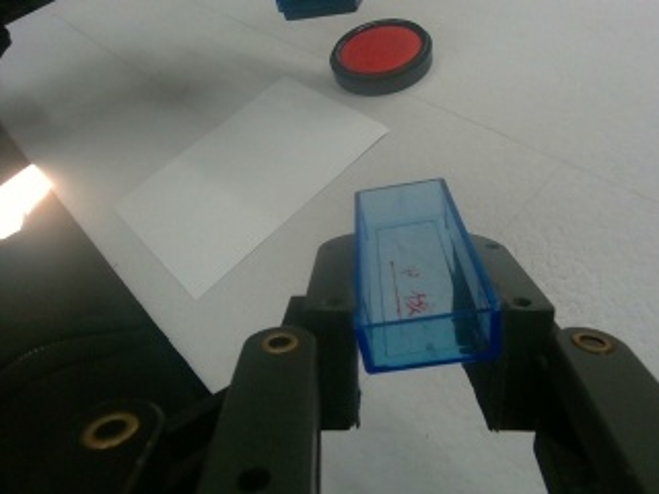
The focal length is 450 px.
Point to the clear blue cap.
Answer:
(419, 278)

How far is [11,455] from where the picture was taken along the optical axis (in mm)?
195

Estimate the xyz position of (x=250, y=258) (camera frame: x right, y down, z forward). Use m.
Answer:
(-0.041, 0.006, 0.239)

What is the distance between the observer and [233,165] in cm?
28.4

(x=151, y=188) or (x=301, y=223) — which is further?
(x=151, y=188)

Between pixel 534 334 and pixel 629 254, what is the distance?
0.494 feet

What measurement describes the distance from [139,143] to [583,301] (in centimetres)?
29.4

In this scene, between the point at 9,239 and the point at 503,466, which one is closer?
the point at 503,466

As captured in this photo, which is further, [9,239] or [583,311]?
[9,239]

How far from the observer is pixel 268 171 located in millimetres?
273

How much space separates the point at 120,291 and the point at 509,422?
0.740 ft

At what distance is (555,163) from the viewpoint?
0.731ft

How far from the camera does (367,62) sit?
0.957ft

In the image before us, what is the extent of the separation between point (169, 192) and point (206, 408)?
238mm

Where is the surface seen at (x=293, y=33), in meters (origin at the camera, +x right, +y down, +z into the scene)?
(-0.028, -0.169, 0.358)

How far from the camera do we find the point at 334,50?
30.8 centimetres

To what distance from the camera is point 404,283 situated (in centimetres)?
8.6

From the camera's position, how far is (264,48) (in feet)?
1.16
